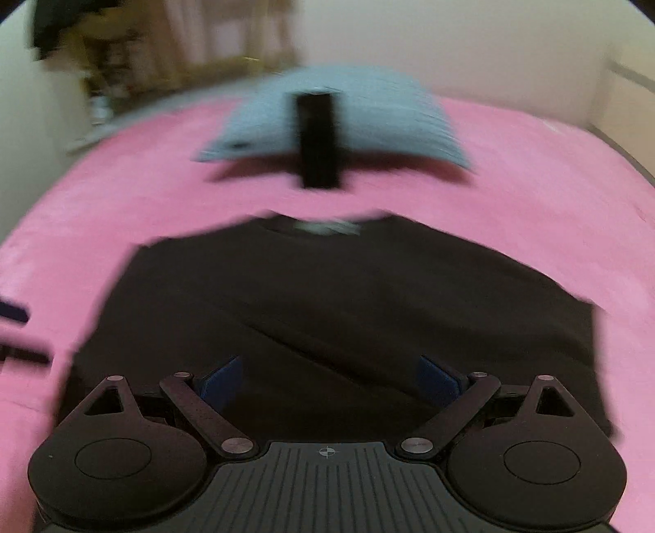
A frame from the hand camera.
Question: what is distance of pixel (570, 372) to the camera
In millimetres, please. Format: JSON
Answer: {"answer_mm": 186}

Question: what is distance of pixel (358, 269) to the camera
In millimetres, please. Format: JSON
Answer: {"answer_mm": 282}

Question: what is distance of pixel (129, 407) to the camera
In millimetres, please. Format: JSON
Answer: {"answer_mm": 66}

Question: what is distance of pixel (492, 516) to the camera
In millimetres, please. Format: JSON
Answer: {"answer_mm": 35}

Question: what is distance of pixel (469, 332) to the camera
In millimetres, please. Format: JSON
Answer: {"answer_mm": 224}

Question: what is distance of pixel (542, 310) to the camera
In millimetres, please. Format: JSON
Answer: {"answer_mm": 230}

Question: In three-dimensional space, how far apart are pixel (129, 407) and pixel (358, 269), in millimetres? Format: JSON
Answer: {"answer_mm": 237}

